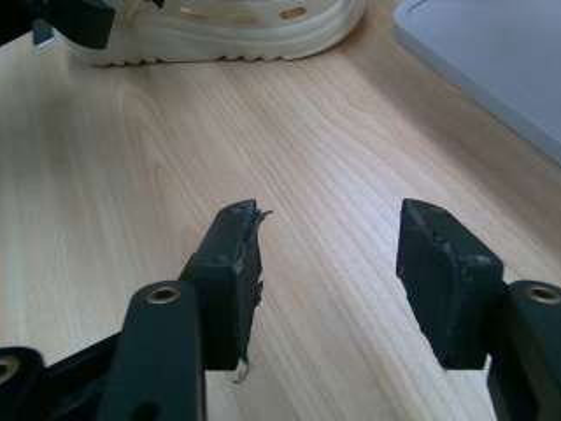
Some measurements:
1. What is the distance between the spot at pixel 227,183 and the cream perforated clog seen at 218,28, measured point to point? A rough figure will do. Answer in a sentence.
That's roughly 12 cm.
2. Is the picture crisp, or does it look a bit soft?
It looks a bit soft and grainy, though the main shapes are still easy to make out.
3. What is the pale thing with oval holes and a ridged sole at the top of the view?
A clog-style shoe
4. Compute the depth of the spot at pixel 414,88 in camera coordinates. A rough figure will do. Tell me briefly.
Roughly 23 cm from the viewpoint.
5. does the spot at pixel 395,137 sit further than 40 cm away from the lens
no
6. Verify: the cream perforated clog seen at 218,28 has smaller depth from the camera than the spot at pixel 227,183.
no
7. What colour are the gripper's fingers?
The gripper's fingers are black.
